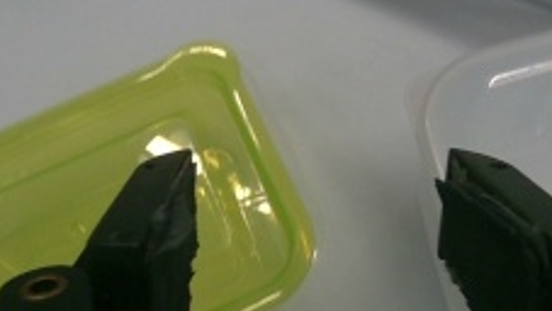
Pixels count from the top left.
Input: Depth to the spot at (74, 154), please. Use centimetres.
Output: 25.9 cm.
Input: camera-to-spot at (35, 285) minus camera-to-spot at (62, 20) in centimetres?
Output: -24.2 cm.
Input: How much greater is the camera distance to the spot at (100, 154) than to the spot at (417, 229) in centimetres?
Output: 4.1 cm.
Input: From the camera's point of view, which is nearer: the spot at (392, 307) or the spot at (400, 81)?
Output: The spot at (392, 307).
